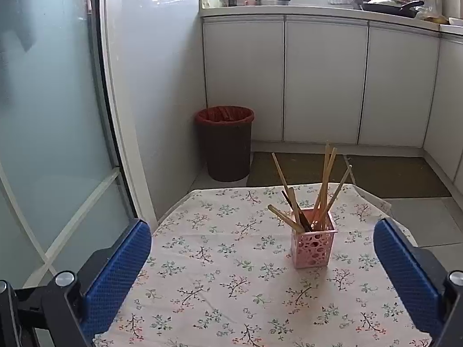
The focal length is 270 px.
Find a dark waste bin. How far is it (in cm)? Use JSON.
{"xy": [223, 126], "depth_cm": 113.7}
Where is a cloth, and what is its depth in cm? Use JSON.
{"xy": [220, 332], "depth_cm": 37.3}
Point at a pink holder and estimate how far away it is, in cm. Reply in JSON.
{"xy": [309, 246], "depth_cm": 48.1}
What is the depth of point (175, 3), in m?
0.918
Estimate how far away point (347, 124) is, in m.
1.390
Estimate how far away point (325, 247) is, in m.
0.486
